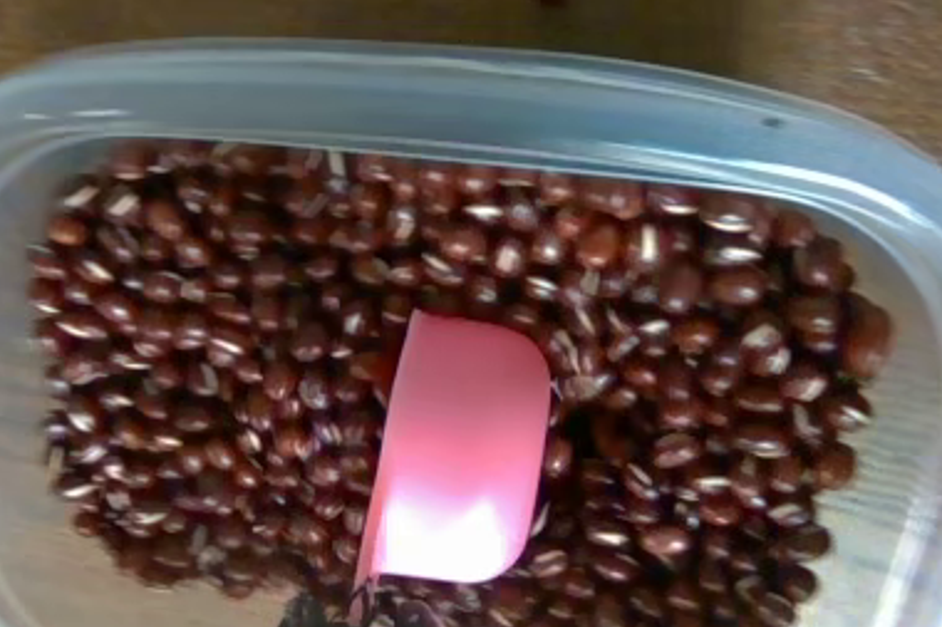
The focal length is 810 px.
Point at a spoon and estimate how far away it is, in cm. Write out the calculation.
Position in the image: (457, 484)
Edge pixels: (439, 580), (486, 324)
Apparent span = √((486 − 439)² + (580 − 324)²) = 260 px
Real span ≈ 4.2 cm
Distance = focal length × real span / apparent span = 810 × 4.2 / 260 = 13.1 cm
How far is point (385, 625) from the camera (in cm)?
8.3
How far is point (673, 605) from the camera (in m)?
0.141
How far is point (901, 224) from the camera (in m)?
0.091
